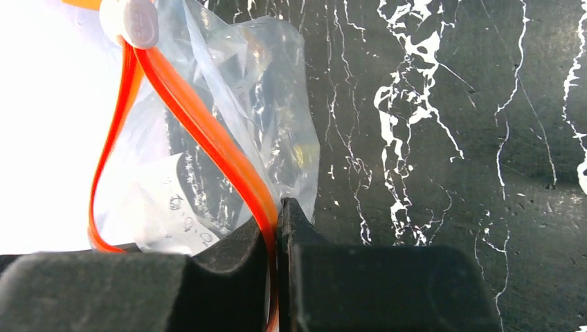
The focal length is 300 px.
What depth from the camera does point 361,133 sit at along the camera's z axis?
0.288 m

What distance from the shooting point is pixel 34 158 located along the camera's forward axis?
58.1 cm

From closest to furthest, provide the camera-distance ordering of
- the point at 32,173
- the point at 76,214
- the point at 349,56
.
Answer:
the point at 349,56 → the point at 32,173 → the point at 76,214

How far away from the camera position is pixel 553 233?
0.190 meters

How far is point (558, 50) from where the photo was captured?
0.173m

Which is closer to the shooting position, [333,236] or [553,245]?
[553,245]

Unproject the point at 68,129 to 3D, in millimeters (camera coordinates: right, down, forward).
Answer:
(-462, -81, 610)

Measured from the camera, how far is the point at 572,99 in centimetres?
17.2

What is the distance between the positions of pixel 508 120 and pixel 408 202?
0.100m

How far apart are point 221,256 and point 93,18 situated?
744 millimetres

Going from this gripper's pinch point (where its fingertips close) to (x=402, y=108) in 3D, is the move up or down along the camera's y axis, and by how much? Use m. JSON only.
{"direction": "up", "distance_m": 0.068}

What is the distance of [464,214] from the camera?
23.0 centimetres

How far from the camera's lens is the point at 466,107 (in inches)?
8.48

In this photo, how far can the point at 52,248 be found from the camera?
617 mm

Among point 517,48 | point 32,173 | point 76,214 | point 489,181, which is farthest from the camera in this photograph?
point 76,214

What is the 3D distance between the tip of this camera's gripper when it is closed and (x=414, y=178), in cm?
15.4

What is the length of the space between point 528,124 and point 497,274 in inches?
4.35

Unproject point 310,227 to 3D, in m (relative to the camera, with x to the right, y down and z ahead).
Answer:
(0.006, 0.020, 0.102)

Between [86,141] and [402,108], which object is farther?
[86,141]

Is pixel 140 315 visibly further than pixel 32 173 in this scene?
No

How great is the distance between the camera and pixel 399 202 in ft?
0.886

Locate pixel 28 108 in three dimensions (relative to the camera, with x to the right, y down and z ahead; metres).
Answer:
(-0.505, -0.116, 0.565)

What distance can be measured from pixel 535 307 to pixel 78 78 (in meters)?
0.782

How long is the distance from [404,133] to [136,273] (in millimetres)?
252

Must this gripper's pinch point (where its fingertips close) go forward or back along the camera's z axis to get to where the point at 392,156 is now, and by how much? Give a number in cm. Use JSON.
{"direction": "forward", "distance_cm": 11.9}

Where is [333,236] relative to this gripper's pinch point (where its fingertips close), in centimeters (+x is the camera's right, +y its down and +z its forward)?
(5.3, 6.0, 19.4)

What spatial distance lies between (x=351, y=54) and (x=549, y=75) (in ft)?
0.498
